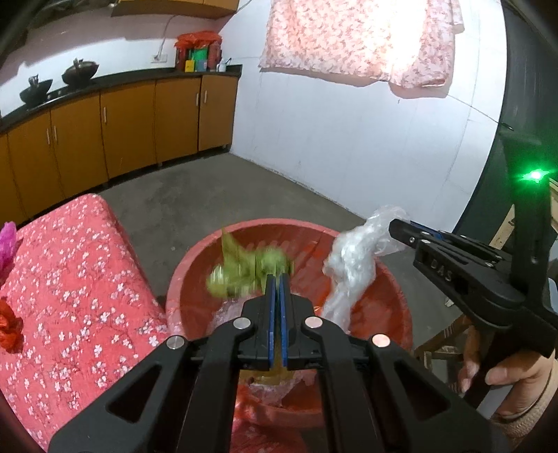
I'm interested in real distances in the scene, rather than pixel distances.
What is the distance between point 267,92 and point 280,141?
42.4 cm

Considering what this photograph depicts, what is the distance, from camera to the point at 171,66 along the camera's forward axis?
4.685ft

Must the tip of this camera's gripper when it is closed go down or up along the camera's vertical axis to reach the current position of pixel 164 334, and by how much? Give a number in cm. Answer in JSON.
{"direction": "down", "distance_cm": 6.4}

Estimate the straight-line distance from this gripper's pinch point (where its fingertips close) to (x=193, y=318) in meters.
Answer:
0.124

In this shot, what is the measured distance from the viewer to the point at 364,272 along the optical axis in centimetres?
17.9

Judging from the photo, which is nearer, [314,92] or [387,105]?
[387,105]

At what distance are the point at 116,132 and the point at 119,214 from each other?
59.0 centimetres

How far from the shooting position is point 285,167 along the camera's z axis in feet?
5.263

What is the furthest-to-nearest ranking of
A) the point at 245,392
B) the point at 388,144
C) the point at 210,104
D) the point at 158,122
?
the point at 210,104 > the point at 158,122 > the point at 388,144 > the point at 245,392

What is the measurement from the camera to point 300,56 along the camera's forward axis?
1092 millimetres

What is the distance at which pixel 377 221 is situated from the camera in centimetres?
19.2

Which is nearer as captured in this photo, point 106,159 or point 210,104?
point 106,159

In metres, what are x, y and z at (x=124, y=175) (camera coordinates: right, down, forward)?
(-1.231, -0.404, 1.359)

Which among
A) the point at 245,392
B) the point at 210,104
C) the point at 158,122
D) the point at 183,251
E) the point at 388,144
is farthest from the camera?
the point at 210,104

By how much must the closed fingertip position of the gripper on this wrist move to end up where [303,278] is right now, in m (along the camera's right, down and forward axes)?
(0.044, 0.056, 0.235)

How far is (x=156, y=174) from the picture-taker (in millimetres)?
1429

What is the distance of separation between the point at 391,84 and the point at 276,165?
1062 millimetres

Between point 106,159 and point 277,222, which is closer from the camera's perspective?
point 277,222

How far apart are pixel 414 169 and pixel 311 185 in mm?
744

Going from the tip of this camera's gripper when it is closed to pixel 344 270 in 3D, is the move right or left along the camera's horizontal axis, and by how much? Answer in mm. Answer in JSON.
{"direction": "right", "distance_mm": 58}

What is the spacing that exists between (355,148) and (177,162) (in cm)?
140.9

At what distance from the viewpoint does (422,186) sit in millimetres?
991

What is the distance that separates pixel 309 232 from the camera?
1.075 feet

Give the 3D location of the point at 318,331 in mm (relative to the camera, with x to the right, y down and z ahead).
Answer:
(15, 39, 72)

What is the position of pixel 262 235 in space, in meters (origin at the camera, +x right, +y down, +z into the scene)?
(-0.024, 0.014, 0.320)

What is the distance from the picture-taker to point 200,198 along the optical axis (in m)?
1.263

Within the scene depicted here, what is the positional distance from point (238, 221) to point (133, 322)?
3.257 ft
